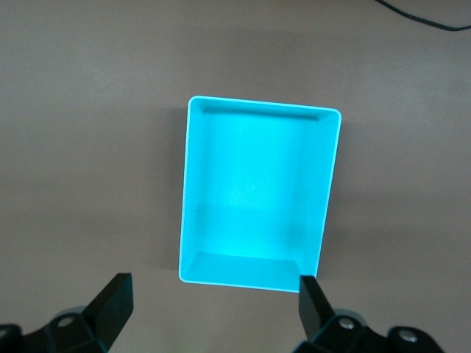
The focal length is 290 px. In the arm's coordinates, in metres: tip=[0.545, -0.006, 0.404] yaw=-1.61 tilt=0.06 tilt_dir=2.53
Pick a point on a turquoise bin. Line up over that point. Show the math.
Turquoise bin: pixel (260, 157)
Where the gripper would land: (235, 174)
Offset right in the image: about 0.049 m
Offset up in the image: about 0.034 m
Image right, in the arm's axes = (cos(yaw), sin(yaw)) = (cos(-1.61), sin(-1.61)) = (-0.039, -0.999)
Image up, in the arm's axes = (-sin(yaw), cos(yaw)) = (0.999, -0.039)
Move = offset right * image right + offset up * image up = 0.049 * (-0.039, -0.999) + 0.034 * (0.999, -0.039) = (0.032, -0.050) m
Target = tip + move = (0.545, -0.006) + (0.032, -0.050) = (0.577, -0.056) m
Distance to move = sqrt(0.032^2 + (-0.050)^2) = 0.059 m
Lined up before the move (within 0.02 m)? 0.059 >= 0.02, so no
